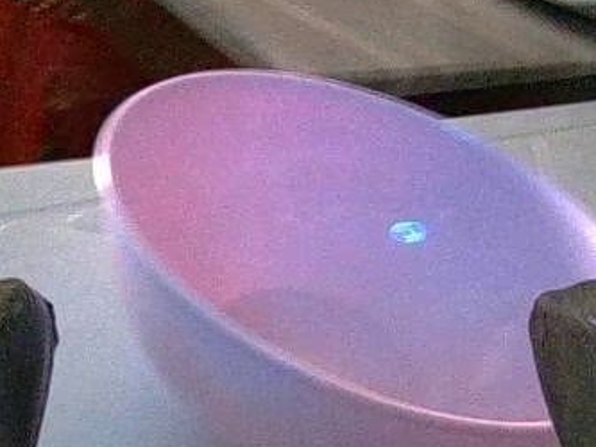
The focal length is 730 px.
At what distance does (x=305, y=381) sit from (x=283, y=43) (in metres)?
0.341

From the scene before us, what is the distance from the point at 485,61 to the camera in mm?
519

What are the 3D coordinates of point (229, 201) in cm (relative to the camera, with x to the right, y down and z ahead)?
(-2.1, -0.7, 21.8)

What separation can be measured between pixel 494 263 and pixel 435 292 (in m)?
0.021

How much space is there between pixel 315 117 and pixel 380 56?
0.824 ft

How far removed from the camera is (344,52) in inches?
17.79

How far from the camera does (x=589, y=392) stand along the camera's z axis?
0.279ft

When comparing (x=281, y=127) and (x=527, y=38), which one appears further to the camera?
(x=527, y=38)

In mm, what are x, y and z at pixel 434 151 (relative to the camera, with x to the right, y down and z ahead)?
(43, -23, 233)

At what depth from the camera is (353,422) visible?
0.123 meters

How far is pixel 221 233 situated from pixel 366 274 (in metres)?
0.054

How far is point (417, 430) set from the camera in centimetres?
12.0

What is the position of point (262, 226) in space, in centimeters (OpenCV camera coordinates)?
(-1.2, 0.1, 22.9)

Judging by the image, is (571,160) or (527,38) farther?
(527,38)

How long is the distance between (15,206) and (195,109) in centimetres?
7.7

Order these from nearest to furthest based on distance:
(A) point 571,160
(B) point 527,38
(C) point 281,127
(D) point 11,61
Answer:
1. (C) point 281,127
2. (A) point 571,160
3. (B) point 527,38
4. (D) point 11,61

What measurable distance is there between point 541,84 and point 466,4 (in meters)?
0.128

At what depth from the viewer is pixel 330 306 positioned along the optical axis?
24.1 centimetres

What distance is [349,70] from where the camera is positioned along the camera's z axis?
429mm

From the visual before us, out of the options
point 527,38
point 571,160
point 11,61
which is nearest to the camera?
point 571,160

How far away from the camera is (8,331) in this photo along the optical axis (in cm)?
8.0

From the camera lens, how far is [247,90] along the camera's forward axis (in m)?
0.214
